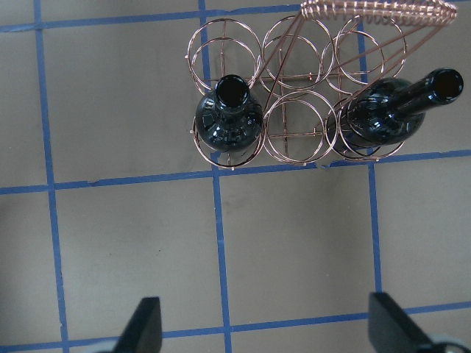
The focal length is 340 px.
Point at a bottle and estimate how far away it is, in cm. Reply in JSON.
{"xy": [229, 113], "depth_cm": 26.9}
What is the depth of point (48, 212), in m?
0.503
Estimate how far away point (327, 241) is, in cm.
52.1
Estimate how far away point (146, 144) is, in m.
0.507
